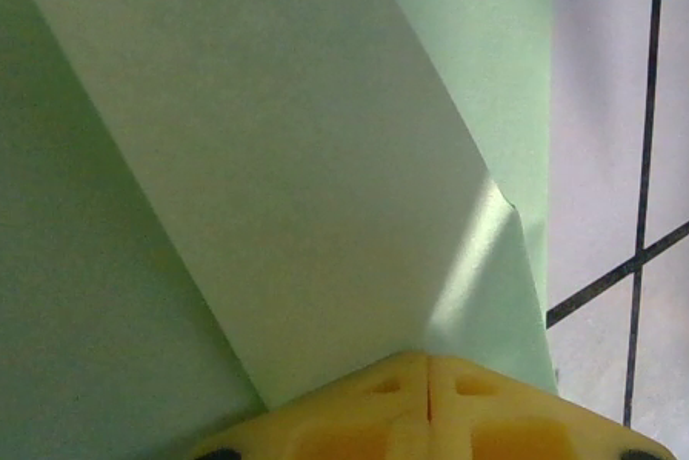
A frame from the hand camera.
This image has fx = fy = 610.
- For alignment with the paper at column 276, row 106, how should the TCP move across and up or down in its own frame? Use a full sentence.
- 1.6 centimetres to the left and 4.8 centimetres up should do it.
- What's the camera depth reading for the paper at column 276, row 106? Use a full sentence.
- The camera is 6.8 centimetres from the paper at column 276, row 106.
